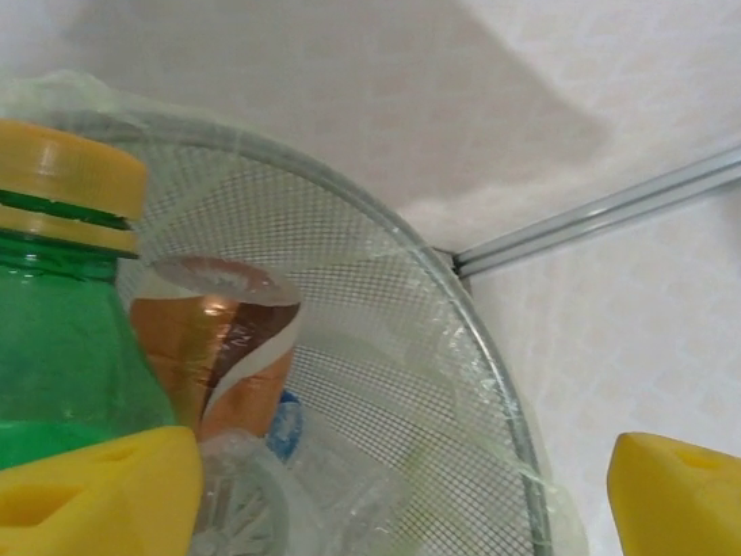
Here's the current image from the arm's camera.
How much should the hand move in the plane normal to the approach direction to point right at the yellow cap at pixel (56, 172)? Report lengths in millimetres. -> Go 67 mm left and 43 mm up.
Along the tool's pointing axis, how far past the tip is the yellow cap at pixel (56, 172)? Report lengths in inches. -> Approx. 1.2 in.
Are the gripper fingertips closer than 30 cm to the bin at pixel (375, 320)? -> Yes.
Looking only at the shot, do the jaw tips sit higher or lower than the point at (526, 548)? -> In the shot, the jaw tips appear higher than the point at (526, 548).
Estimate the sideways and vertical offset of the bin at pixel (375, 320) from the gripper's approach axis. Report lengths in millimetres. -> Shift 13 mm left and 50 mm down.
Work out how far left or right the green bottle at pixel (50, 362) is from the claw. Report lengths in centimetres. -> 6.8 cm left, more or less.
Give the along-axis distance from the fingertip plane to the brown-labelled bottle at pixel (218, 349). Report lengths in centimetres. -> 7.3 cm more.
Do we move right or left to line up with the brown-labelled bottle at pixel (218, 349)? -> It's left for the brown-labelled bottle at pixel (218, 349).
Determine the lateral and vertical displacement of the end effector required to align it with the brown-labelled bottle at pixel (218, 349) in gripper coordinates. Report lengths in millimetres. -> Go 62 mm left and 30 mm down.
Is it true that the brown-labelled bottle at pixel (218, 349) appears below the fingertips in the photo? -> No.
